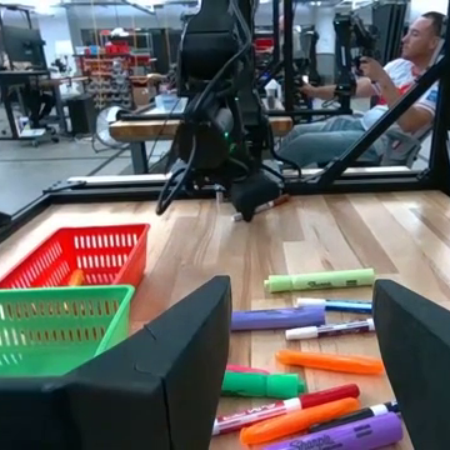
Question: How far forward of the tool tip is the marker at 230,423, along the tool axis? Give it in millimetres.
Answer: 121 mm

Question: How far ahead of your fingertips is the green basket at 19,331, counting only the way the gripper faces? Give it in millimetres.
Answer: 207 mm

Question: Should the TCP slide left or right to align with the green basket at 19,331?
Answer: Left

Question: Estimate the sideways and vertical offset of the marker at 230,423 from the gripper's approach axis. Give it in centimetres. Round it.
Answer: Left 4 cm / down 17 cm

